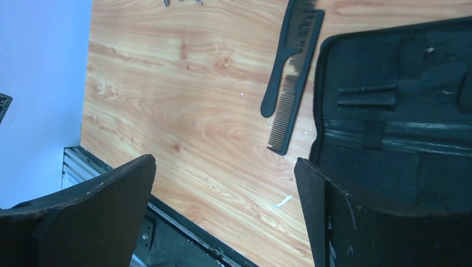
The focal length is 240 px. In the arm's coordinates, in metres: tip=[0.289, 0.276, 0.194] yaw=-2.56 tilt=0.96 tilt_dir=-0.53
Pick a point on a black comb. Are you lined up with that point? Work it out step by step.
Black comb: at (307, 20)
Going straight down, the gripper lands at: (307, 140)
Error right in the picture ≈ 0.001 m
Error up in the picture ≈ 0.147 m
Picture right, in the arm's axes = (cos(yaw), sin(yaw)) = (cos(-2.56), sin(-2.56)) = (-0.836, -0.549)
Picture up, in the arm's axes = (-sin(yaw), cos(yaw)) = (0.549, -0.836)
Move = error right * picture right + error up * picture up = 0.001 * (-0.836, -0.549) + 0.147 * (0.549, -0.836) = (0.080, -0.123) m
Goal = tip + move = (0.289, 0.276) + (0.080, -0.123) = (0.369, 0.153) m
Length of the move = sqrt(0.080^2 + (-0.123)^2) = 0.147 m
Lined up (within 0.02 m)? 0.147 >= 0.02, so no
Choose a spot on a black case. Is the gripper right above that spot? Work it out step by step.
Black case: at (384, 177)
Going straight down, the gripper lands at: (307, 140)
Error right in the picture ≈ 0.084 m
Error up in the picture ≈ -0.032 m
Picture right, in the arm's axes = (cos(yaw), sin(yaw)) = (cos(-2.56), sin(-2.56)) = (-0.836, -0.549)
Picture up, in the arm's axes = (-sin(yaw), cos(yaw)) = (0.549, -0.836)
Move = error right * picture right + error up * picture up = 0.084 * (-0.836, -0.549) + (-0.032) * (0.549, -0.836) = (-0.088, -0.019) m
Goal = tip + move = (0.289, 0.276) + (-0.088, -0.019) = (0.201, 0.257) m
Length of the move = sqrt((-0.088)^2 + (-0.019)^2) = 0.090 m
Lined up (within 0.02 m)? 0.090 >= 0.02, so no
